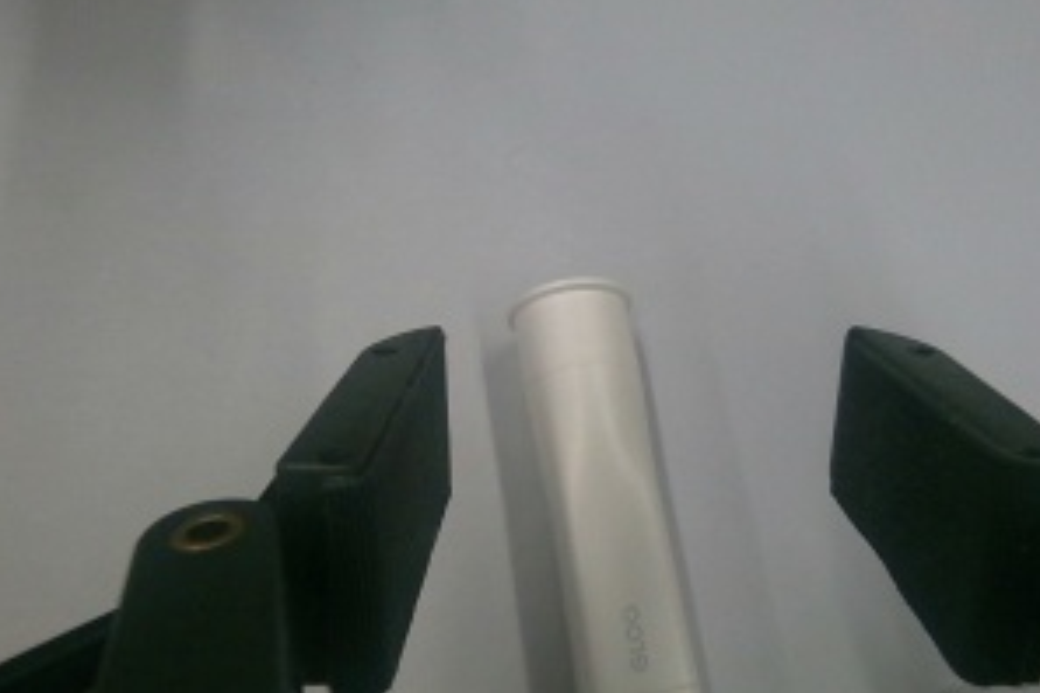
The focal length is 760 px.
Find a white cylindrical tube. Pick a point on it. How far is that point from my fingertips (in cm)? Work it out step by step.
Where the fingertips would meet: at (620, 380), depth ≈ 11.2 cm
White cylindrical tube: at (639, 684), depth ≈ 12.6 cm
Ahead = object depth - fingertip depth = 12.6 - 11.2 = 1.4 cm
Right of the fingertips ≈ 0.4 cm
Down from the fingertips ≈ 5.1 cm
Straight-line distance = √(ahead² + right² + down²) = √(1.4² + 0.4² + 5.1²) = 5.3 cm
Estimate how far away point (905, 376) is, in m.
0.085
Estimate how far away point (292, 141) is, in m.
0.193
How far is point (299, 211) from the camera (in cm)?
18.5
